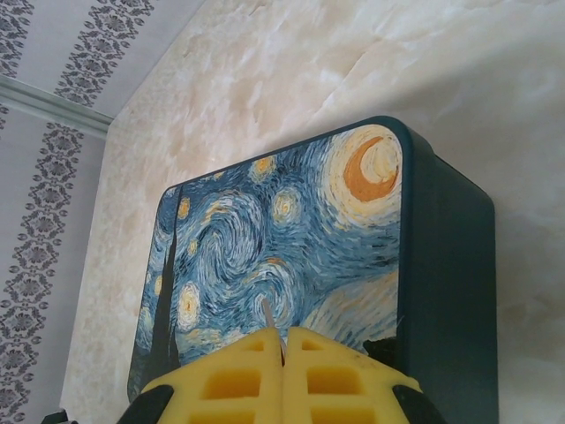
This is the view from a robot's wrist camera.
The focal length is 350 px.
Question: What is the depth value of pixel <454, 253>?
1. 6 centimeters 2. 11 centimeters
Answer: 2.

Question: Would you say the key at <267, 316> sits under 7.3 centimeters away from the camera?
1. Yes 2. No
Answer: 2.

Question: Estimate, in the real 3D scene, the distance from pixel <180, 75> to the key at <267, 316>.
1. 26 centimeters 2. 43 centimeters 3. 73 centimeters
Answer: 2.

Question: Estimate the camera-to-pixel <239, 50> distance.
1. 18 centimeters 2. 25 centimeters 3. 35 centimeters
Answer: 3.

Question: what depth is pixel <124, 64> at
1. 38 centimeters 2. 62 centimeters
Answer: 2.

